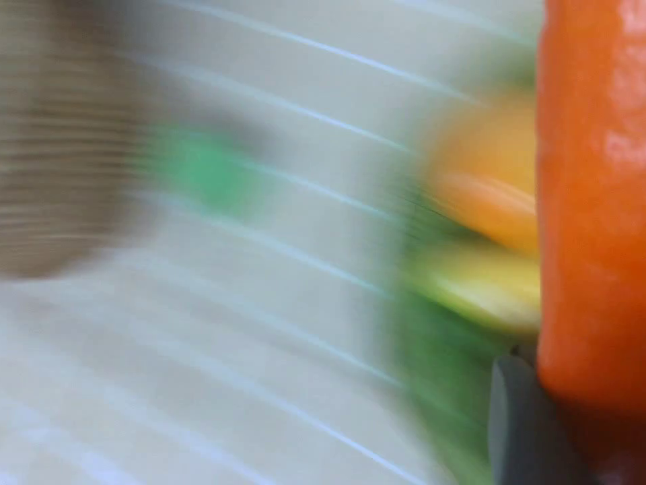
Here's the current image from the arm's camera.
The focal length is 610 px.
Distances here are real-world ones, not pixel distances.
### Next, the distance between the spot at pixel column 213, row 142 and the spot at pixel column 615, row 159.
approx. 30.3cm

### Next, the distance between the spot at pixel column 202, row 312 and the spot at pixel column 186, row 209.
approx. 6.1cm

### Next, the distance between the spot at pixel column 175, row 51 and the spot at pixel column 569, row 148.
approx. 32.9cm

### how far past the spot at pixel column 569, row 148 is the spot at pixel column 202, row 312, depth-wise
approx. 26.4cm

